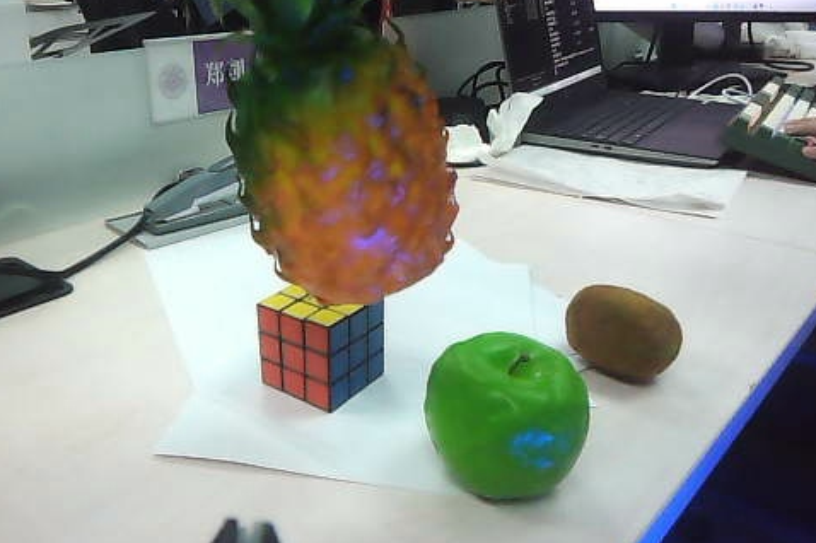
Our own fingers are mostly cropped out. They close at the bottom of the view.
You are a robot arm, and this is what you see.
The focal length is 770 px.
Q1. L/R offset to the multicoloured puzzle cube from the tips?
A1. 5mm right.

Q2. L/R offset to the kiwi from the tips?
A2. 189mm right.

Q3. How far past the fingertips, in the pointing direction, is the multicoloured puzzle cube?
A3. Roughly 291mm.

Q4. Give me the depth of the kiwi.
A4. Roughly 480mm.

